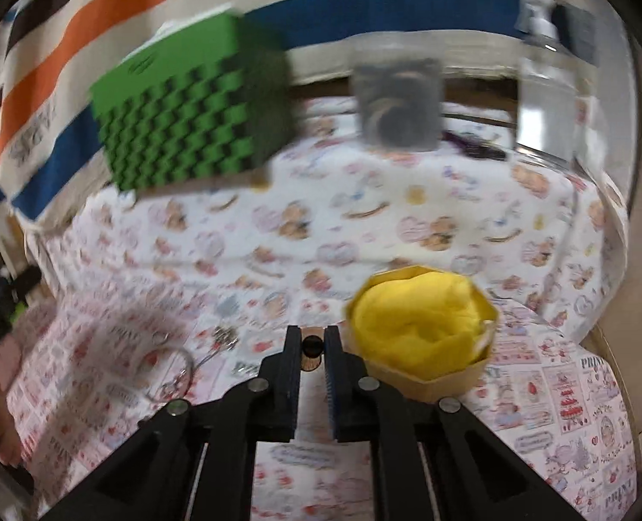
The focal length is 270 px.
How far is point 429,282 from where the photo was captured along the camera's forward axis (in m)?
0.224

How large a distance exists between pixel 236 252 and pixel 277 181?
3.55 inches

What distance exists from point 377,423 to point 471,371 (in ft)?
0.390

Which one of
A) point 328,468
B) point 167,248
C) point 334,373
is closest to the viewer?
point 334,373

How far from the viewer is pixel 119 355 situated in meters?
0.205

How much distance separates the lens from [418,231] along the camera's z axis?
22.5 centimetres

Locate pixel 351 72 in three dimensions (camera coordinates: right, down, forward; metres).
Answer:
(0.028, -0.166, 0.189)

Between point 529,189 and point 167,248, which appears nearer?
point 529,189

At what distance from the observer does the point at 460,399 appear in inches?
6.16

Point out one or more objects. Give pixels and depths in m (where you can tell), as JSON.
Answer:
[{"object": "patterned cloth", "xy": [399, 215], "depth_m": 0.220}, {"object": "large thin hoop", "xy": [176, 371]}, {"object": "tan paper box", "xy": [443, 379], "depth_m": 0.138}]

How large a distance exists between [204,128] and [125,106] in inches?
3.65

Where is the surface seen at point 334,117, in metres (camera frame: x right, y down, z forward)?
(0.016, -0.165, 0.274)

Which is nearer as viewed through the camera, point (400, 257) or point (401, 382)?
point (401, 382)

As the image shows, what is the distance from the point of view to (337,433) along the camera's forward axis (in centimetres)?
6.5

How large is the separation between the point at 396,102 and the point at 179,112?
6.82 inches

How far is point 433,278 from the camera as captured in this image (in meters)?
0.224

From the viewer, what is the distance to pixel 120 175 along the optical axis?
204mm

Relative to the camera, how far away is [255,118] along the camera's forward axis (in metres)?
0.178
